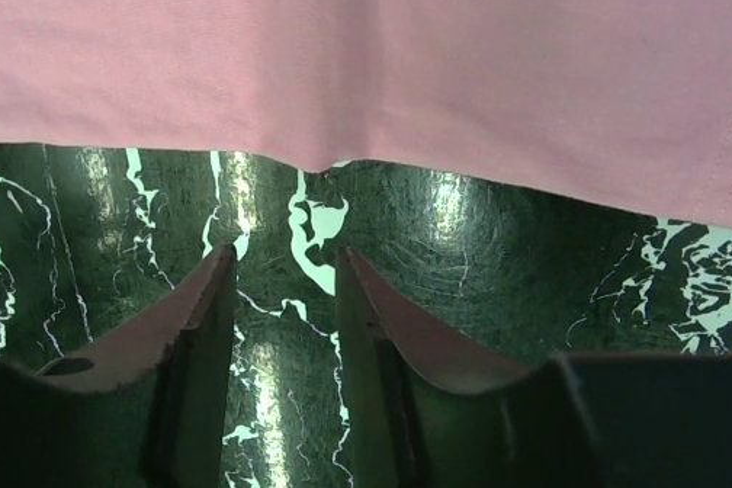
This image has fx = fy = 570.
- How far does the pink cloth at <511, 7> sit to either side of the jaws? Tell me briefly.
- 6.8 centimetres right, approximately.
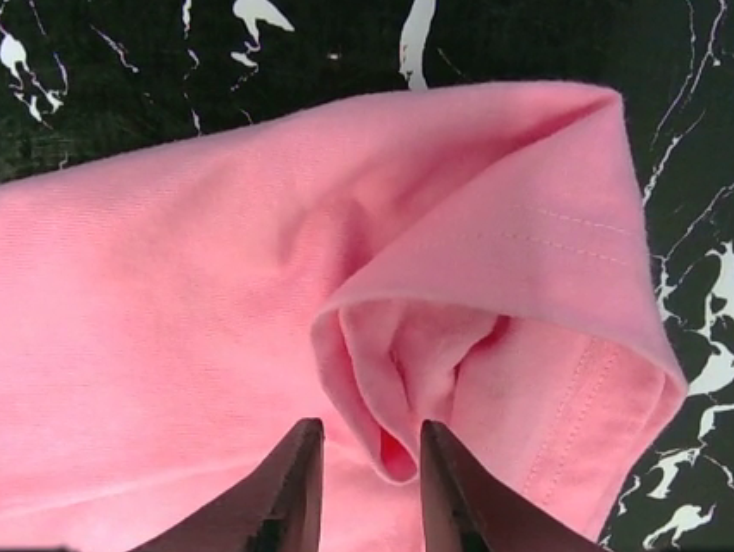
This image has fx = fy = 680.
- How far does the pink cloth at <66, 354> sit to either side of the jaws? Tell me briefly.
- 7.6 centimetres left, approximately.
